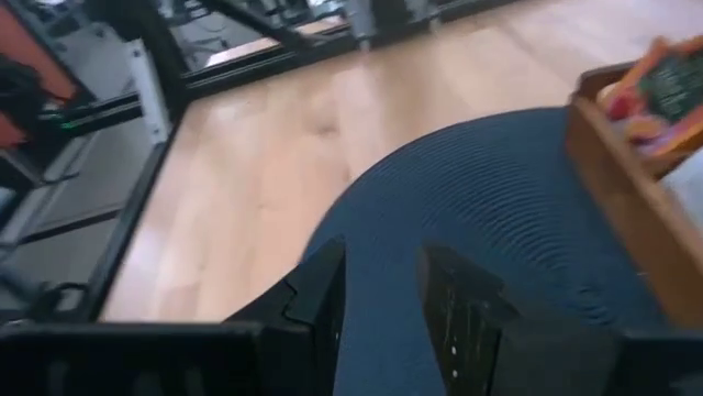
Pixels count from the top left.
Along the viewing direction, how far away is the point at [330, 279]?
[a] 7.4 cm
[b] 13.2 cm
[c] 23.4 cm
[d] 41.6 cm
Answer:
a
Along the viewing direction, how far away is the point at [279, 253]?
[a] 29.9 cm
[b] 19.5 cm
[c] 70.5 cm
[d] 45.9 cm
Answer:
a
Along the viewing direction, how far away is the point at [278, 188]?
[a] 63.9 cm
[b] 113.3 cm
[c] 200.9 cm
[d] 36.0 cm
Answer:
d
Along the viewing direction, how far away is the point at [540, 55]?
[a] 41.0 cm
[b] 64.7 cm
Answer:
a
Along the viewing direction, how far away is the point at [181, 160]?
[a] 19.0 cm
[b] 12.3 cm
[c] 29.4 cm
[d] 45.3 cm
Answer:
d
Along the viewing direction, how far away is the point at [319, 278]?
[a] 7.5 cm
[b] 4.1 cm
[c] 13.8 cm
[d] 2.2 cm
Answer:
a
